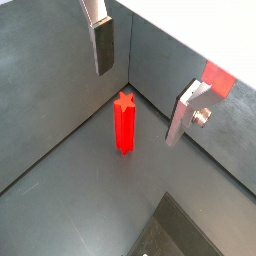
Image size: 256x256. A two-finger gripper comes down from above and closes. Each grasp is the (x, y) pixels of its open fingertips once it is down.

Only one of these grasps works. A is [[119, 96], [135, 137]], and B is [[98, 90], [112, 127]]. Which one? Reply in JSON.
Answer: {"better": "A", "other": "slips"}

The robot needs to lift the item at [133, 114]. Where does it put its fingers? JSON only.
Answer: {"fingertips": [[108, 117], [140, 117]]}

